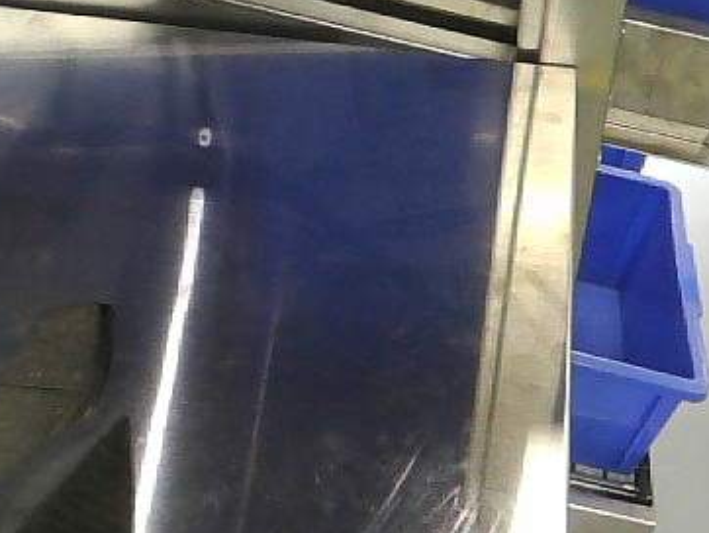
<question>Along the optical axis, what's the offset from the point at (439, 465) to the point at (635, 334) (centimeters)? Round it. Return JSON.</question>
<answer>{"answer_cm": 82}</answer>
<question>The point at (42, 526) vs the point at (49, 128): is the first one farther from the camera? Return JSON.</question>
<answer>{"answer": false}</answer>
<question>What's the distance to the point at (355, 53) from the camera position (centimeters)? Round it. Return JSON.</question>
<answer>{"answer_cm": 62}</answer>
<question>Work out how far the point at (649, 57) is from the camera's viewpoint. Give it in centimeters. Round it. Return JSON.</question>
<answer>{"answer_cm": 65}</answer>
<question>Roughly how far is the point at (514, 87) from the point at (42, 526) in the actual scene (centimeters)? Round it. Return JSON.</question>
<answer>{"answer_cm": 53}</answer>
<question>Q: distance between the point at (635, 334) and the point at (649, 57) (centimeters)? Round it. Return JSON.</question>
<answer>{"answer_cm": 62}</answer>
<question>Compute the depth of the point at (514, 87) in camera coordinates. Give it in centimeters. Round it. Return JSON.</question>
<answer>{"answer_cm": 59}</answer>
